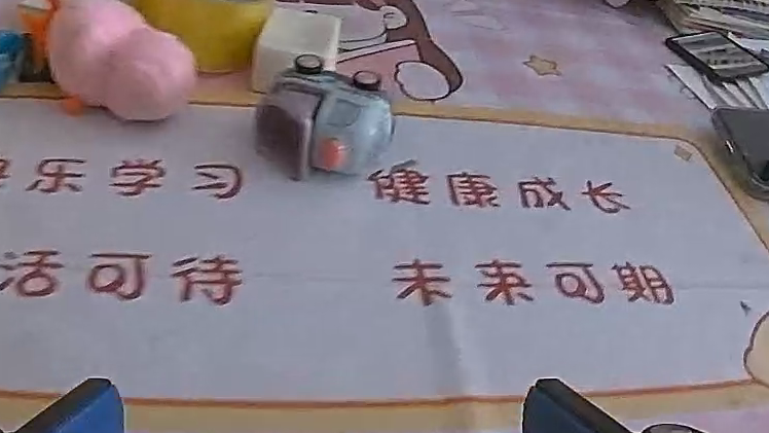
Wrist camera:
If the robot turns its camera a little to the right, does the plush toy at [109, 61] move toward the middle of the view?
No.
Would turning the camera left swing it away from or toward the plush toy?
Toward.
